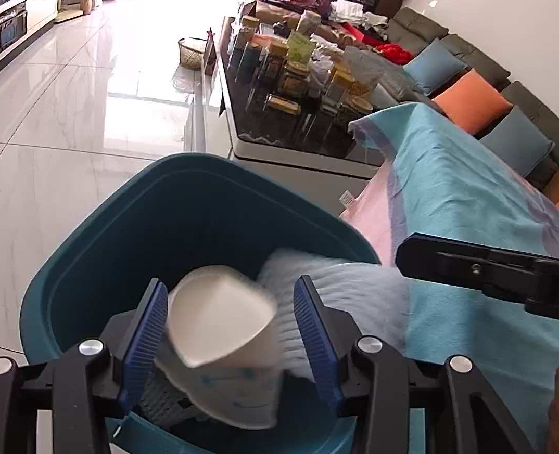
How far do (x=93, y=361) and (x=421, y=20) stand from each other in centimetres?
320.6

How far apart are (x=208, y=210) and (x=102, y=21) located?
276.8 centimetres

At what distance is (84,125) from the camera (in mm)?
1160

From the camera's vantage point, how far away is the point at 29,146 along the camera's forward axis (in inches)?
37.95

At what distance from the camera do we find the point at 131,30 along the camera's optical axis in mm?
1958

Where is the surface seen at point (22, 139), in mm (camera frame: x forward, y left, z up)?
(968, 1050, 349)

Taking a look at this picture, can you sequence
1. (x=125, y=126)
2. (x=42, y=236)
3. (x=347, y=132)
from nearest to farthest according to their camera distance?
(x=42, y=236) < (x=347, y=132) < (x=125, y=126)

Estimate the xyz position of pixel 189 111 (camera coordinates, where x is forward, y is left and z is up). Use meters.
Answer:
(1.491, 0.446, 0.583)

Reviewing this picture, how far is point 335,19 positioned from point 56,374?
309.4 centimetres

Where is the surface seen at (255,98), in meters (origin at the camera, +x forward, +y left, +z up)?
(0.956, 0.069, 0.406)

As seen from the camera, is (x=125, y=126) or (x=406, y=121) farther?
(x=125, y=126)

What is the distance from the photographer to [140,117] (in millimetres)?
1332

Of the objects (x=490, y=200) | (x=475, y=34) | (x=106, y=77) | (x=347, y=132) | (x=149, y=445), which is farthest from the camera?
(x=475, y=34)

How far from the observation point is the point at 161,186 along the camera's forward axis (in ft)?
0.764

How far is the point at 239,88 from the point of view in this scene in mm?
972

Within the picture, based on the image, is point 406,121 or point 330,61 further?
point 330,61

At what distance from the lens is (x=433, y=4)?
2.352m

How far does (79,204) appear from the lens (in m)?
0.922

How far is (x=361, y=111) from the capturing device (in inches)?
39.55

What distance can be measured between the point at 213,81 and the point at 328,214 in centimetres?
133.7

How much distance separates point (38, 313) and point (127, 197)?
0.107m

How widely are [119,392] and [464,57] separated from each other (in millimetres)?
2642

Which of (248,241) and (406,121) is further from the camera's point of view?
(406,121)
